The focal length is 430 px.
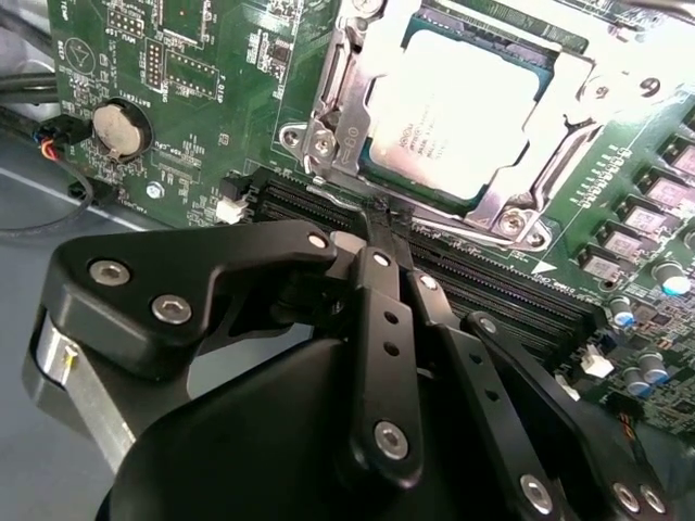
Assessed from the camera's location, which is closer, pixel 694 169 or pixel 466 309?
pixel 694 169

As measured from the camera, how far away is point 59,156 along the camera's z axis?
16.2cm

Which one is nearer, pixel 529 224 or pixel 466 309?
pixel 529 224

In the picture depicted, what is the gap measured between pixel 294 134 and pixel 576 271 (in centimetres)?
11.3

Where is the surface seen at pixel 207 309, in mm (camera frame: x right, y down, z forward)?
(-24, 9, 75)

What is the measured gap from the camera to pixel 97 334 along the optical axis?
6.8 centimetres

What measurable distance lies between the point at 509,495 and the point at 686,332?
0.462 feet

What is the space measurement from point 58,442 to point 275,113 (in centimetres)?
12.0

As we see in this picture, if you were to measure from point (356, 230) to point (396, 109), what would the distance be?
43 millimetres

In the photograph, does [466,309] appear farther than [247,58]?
Yes

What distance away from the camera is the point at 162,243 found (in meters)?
0.08

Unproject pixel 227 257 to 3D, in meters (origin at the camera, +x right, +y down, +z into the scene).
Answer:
(-0.024, 0.000, 0.089)

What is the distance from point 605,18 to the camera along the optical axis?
111 mm

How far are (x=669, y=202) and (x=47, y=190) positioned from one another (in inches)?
9.34

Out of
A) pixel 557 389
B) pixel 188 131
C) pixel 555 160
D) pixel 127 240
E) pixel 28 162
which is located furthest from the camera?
pixel 28 162

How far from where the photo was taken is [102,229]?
7.21 inches

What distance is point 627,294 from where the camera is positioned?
15.5 centimetres

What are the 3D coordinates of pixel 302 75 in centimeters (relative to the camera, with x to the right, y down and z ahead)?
(-1.4, -6.0, 14.0)

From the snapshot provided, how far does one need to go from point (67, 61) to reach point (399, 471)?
18.2cm

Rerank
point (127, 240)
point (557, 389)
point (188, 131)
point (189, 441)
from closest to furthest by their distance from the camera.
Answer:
point (189, 441) < point (127, 240) < point (557, 389) < point (188, 131)

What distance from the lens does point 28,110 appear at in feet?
0.64

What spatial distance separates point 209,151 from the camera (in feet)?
0.54

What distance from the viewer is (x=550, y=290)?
6.38 inches
